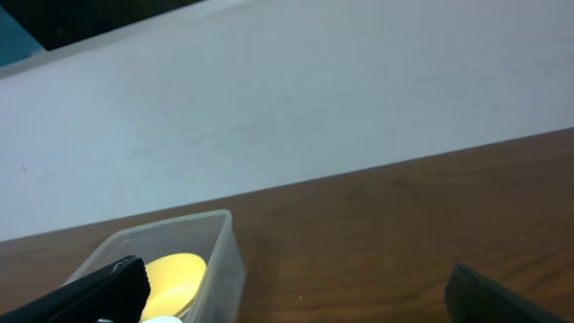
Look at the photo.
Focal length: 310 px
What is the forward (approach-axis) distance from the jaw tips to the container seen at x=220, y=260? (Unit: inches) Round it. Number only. 8
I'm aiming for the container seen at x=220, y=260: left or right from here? left
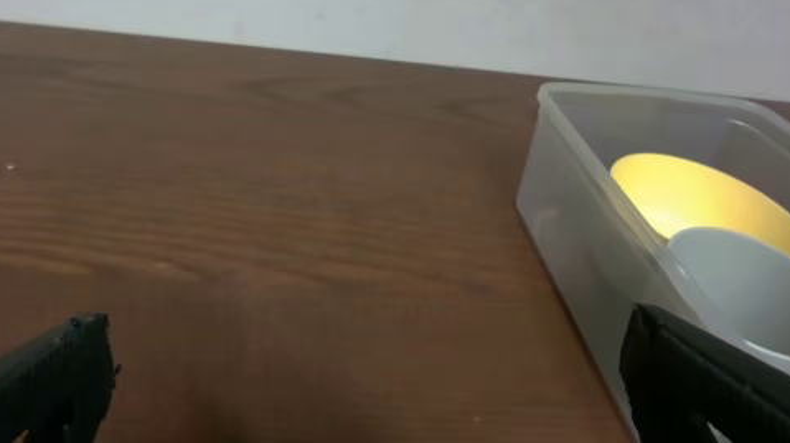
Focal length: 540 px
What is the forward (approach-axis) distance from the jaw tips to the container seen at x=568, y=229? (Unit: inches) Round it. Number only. 8
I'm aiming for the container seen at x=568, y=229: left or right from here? right
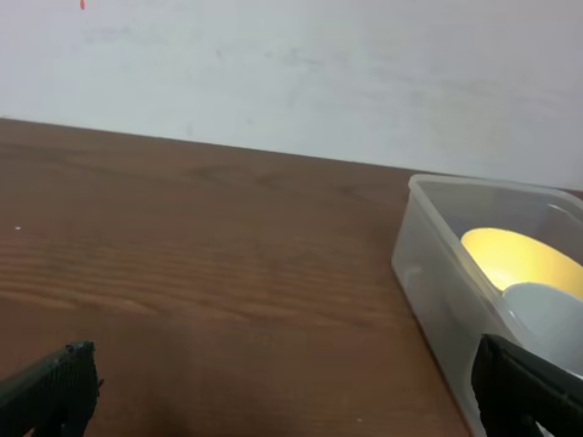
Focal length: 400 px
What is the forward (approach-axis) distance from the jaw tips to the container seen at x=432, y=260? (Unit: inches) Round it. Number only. 8
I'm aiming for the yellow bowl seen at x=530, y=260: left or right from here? right
